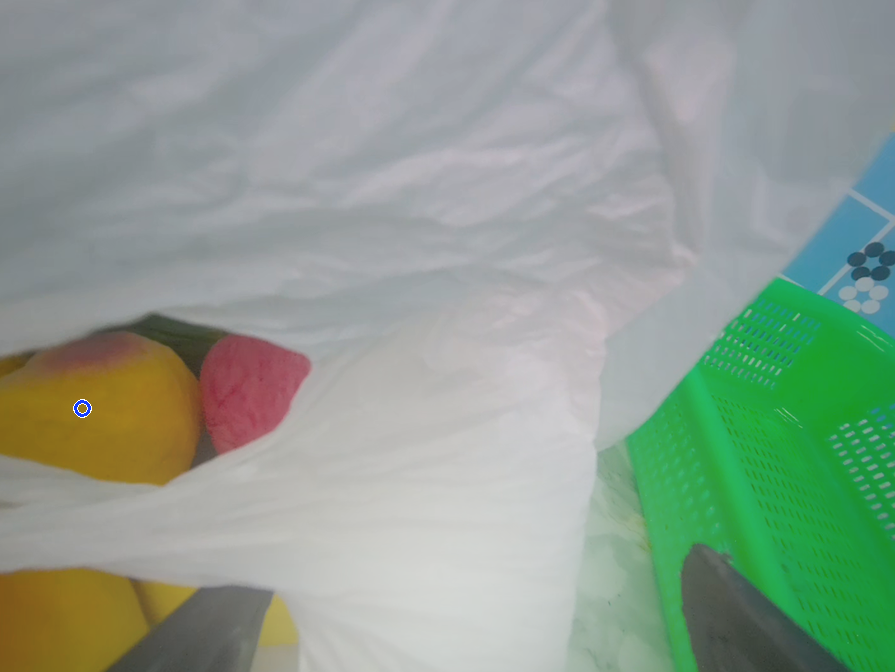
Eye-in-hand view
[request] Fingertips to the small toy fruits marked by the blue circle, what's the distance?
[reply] The gap is 5.7 inches.
